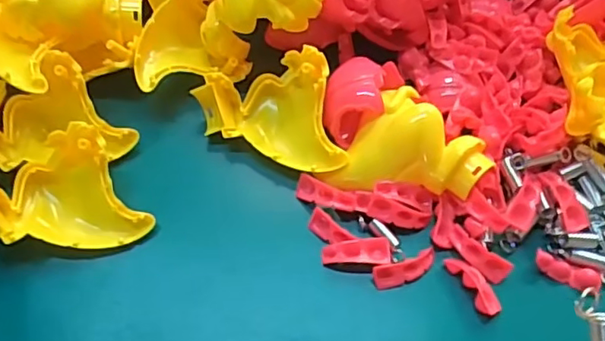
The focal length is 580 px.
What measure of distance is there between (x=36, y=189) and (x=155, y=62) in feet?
0.269

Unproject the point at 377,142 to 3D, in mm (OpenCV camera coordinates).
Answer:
(34, -12, 261)

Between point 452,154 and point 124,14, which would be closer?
point 452,154

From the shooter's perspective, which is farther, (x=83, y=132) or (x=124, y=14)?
(x=124, y=14)

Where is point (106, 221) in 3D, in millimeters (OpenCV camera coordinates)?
(-89, 23, 263)

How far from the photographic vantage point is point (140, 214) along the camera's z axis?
0.262 metres

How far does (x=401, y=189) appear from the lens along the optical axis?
0.262 meters

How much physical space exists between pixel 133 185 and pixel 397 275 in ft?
0.430

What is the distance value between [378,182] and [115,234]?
0.121 m

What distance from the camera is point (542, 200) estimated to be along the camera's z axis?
25.8 centimetres

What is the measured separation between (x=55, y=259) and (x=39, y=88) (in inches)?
3.07

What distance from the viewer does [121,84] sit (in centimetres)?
29.7

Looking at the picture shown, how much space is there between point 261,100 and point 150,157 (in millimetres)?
62

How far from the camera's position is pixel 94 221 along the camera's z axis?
10.32 inches

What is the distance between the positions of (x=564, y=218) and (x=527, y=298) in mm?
38

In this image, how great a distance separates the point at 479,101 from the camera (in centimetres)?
27.8

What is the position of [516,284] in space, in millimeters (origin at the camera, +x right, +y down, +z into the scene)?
(93, 49, 252)

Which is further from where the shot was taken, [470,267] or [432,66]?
[432,66]

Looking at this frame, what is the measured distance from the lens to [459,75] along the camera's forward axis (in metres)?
0.287

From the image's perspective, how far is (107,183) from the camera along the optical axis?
0.262 metres

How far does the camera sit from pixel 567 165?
264mm
